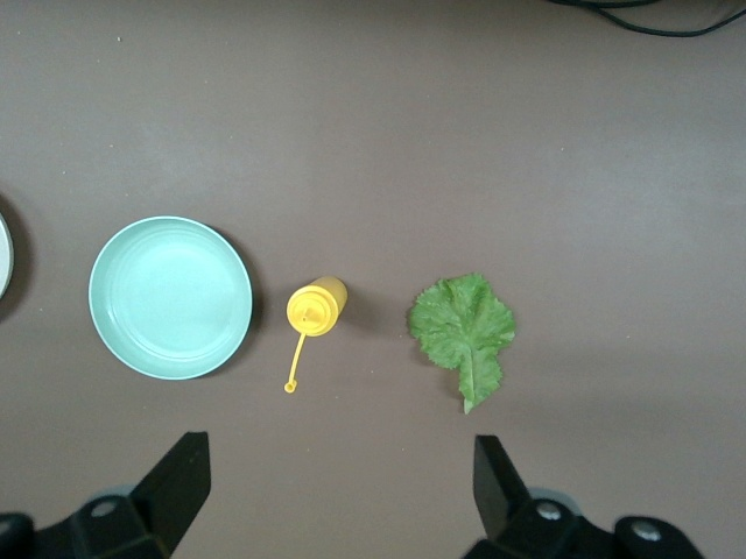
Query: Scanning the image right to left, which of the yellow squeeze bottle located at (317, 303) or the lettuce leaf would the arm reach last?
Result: the yellow squeeze bottle
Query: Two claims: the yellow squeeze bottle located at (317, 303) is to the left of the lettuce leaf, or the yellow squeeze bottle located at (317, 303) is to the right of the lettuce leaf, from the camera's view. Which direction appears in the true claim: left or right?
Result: left
